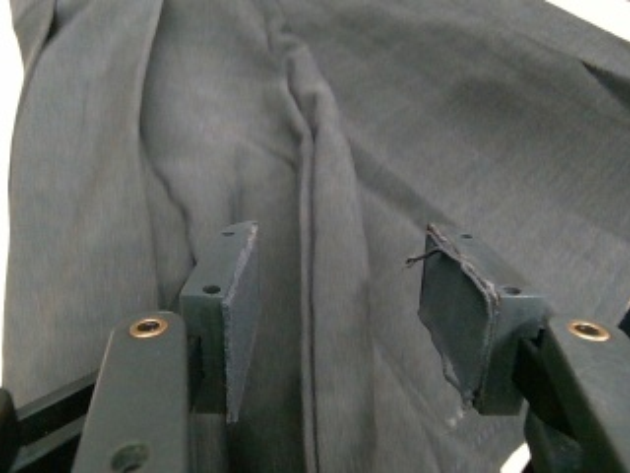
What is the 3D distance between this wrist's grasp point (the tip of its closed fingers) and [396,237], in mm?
83

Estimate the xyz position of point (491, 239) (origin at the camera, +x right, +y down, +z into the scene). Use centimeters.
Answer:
(8.2, 0.1, 20.1)

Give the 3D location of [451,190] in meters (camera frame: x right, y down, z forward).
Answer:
(0.067, -0.023, 0.212)

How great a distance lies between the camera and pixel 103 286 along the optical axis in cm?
14.4

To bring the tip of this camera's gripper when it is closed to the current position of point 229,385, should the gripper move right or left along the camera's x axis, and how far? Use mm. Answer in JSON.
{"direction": "left", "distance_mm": 24}

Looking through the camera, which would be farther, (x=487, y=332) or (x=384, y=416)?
(x=384, y=416)

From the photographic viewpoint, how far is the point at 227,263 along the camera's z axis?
8.4 cm

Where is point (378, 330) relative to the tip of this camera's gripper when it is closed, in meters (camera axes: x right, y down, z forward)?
(0.017, 0.035, 0.057)

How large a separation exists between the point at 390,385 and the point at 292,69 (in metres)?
0.167

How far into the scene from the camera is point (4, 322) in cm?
14.5

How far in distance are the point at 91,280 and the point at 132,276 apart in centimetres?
1.3

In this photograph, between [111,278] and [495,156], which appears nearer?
[111,278]

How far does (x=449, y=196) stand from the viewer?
21.0 cm

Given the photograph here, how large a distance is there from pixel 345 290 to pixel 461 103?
0.471 ft

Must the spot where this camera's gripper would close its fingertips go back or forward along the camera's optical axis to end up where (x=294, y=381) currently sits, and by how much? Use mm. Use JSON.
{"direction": "forward", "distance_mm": 36}

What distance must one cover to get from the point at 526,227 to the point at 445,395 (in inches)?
3.86

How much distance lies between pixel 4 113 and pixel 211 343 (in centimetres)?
18.8

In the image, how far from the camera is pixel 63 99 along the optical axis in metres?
0.180

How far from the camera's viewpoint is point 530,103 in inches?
10.06

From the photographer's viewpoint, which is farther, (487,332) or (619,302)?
(619,302)

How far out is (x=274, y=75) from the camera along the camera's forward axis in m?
0.225

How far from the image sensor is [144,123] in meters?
0.192

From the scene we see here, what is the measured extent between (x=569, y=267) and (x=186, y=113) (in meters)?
0.197

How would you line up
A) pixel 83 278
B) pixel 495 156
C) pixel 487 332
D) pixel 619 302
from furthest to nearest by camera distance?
pixel 495 156 → pixel 619 302 → pixel 83 278 → pixel 487 332

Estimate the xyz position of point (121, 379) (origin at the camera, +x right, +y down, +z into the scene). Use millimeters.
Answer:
(-27, 20, 58)

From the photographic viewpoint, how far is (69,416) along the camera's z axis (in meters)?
0.067

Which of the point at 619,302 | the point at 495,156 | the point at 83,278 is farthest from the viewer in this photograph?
the point at 495,156
